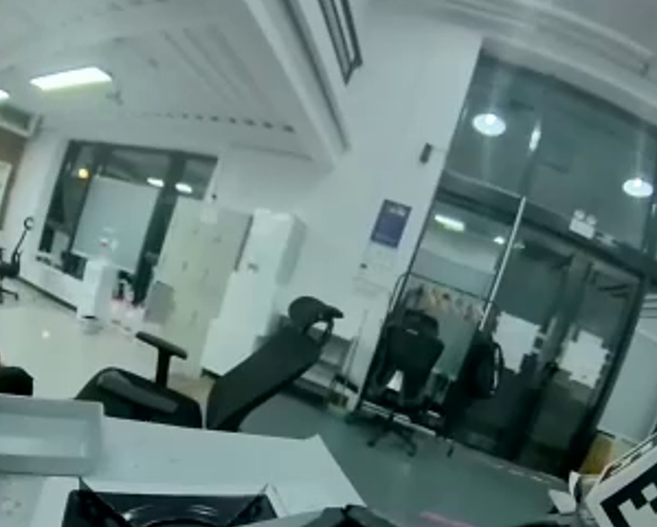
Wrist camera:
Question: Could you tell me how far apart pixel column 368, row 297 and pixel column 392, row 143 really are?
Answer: 1.65 m

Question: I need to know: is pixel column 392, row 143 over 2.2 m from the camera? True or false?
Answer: True

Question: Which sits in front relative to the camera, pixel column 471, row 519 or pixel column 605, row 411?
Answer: Pixel column 471, row 519

